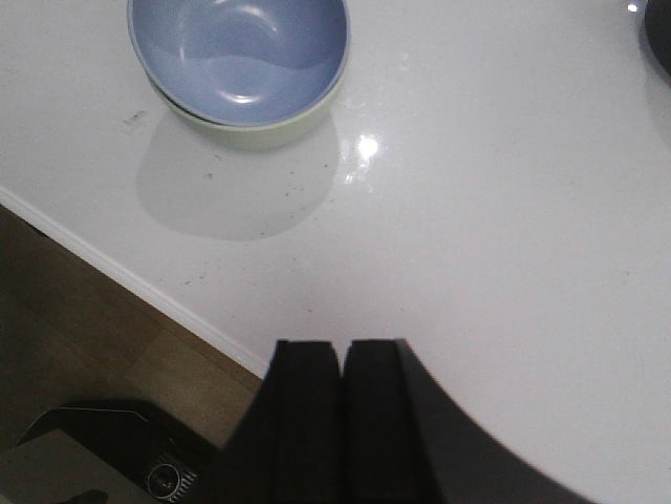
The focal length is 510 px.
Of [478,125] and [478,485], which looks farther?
[478,125]

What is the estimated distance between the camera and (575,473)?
297mm

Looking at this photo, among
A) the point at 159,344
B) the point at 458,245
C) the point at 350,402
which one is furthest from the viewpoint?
the point at 159,344

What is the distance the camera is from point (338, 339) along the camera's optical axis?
0.32 meters

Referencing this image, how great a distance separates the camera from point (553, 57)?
1.361 ft

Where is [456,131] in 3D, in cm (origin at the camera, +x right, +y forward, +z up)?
(9.2, 38.4, 8.0)

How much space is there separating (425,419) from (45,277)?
118.4 cm

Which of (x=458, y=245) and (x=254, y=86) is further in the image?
(x=254, y=86)

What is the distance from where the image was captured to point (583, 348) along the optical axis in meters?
0.33

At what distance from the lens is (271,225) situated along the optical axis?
0.35m

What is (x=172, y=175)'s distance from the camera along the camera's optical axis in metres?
0.36

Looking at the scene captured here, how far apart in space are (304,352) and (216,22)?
0.34 metres

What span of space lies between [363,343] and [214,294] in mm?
235

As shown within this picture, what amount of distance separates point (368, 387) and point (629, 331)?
298mm

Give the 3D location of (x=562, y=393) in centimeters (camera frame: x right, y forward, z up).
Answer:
(13.9, 31.4, -9.2)

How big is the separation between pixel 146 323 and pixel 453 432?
1.07 m

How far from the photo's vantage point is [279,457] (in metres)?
0.08

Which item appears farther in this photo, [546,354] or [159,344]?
[159,344]

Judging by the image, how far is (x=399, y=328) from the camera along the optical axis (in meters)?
0.33

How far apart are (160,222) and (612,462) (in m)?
0.31

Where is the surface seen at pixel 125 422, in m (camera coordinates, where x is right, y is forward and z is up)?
(-0.375, 0.943, -0.331)

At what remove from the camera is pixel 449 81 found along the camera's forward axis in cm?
40.2

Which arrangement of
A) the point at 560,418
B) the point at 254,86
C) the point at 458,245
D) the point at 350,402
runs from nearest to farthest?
the point at 350,402 → the point at 560,418 → the point at 458,245 → the point at 254,86
